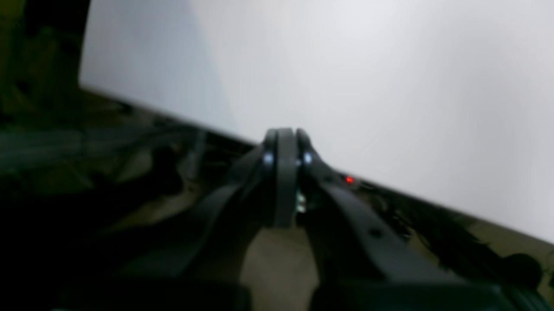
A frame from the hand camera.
what depth is pixel [458, 176] at
Roughly is fine. Spell it out.
Answer: Eighteen centimetres.
what depth is pixel [450, 150] at
Roughly is fine. Spell it out.
Answer: Eighteen centimetres.
what depth is pixel [383, 28] at
Roughly is fine. Spell it out.
Answer: Seventeen centimetres.
what depth is pixel [426, 90] at
Roughly is fine. Spell it out.
Answer: Seventeen centimetres.
